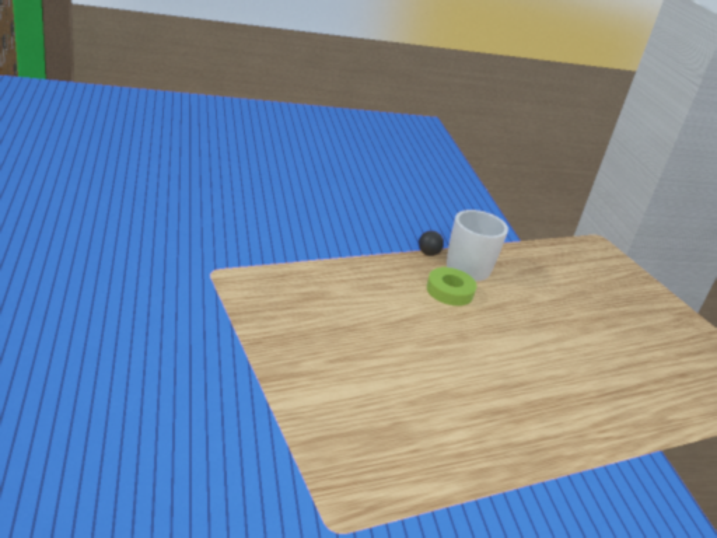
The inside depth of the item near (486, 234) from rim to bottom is 71 mm.
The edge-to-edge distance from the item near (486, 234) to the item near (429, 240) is 9 mm.
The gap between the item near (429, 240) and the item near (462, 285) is 44 mm.
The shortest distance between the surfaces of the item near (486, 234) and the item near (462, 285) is 9 mm.
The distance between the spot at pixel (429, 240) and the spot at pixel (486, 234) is 90 mm.
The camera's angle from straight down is 58°.
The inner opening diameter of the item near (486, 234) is 69 mm.
